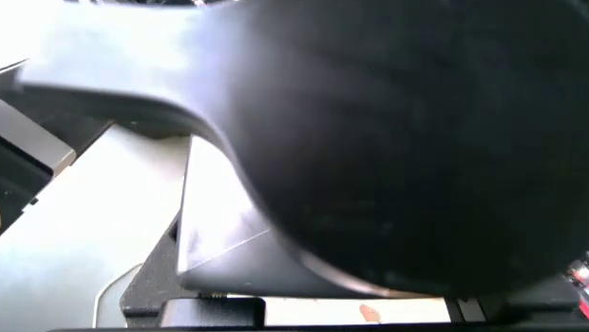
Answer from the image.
The spot at [114, 277] is how far from the camera?
Answer:
roughly 116.0 cm
Give me the range from the camera to the spot at [72, 137].
Answer:
roughly 49.2 cm
Roughly how far is the spot at [85, 126] from the spot at [112, 278] in the actual scene?
Answer:
roughly 86.8 cm
Less than 52 cm from the camera: is that where the spot at [135, 248] is? Answer yes or no.
Answer:
no
